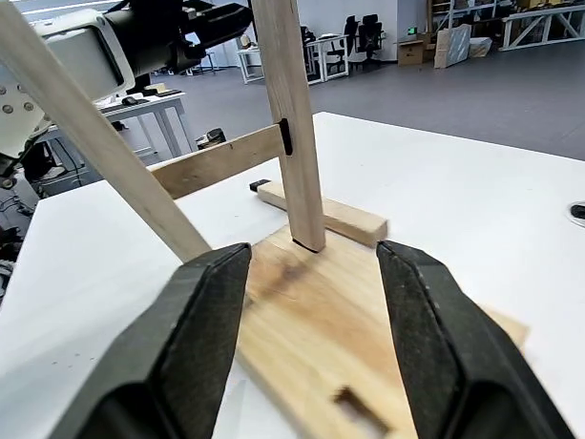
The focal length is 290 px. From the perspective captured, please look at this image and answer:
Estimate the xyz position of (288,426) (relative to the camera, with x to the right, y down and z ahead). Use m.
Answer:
(-0.002, 0.130, 0.177)

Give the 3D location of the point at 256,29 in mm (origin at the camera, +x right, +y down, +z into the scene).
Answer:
(-27, -143, 227)

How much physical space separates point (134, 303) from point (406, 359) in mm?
311

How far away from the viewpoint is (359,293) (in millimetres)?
250

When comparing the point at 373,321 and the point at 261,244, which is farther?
the point at 261,244

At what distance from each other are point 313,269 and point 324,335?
0.254 ft

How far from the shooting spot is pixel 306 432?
171 mm

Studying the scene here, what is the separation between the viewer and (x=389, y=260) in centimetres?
8.4

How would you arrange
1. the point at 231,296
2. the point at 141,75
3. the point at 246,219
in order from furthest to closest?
the point at 246,219
the point at 141,75
the point at 231,296

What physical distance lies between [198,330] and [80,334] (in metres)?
0.303

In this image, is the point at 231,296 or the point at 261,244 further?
the point at 261,244

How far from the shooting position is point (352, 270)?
0.276 meters

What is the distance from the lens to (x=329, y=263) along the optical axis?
0.951 feet

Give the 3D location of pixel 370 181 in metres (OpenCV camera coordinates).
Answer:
(0.116, -0.056, 0.427)

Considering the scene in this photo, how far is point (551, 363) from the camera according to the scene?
0.566 feet

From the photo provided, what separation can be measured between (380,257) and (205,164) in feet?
0.580

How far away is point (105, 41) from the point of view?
0.229 meters

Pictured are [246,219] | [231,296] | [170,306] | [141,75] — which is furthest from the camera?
[246,219]

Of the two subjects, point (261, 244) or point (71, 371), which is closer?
point (71, 371)

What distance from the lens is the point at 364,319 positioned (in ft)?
0.741

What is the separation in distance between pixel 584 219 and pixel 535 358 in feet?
0.626

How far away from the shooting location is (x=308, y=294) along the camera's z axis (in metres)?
0.260

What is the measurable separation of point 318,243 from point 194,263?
0.231 m
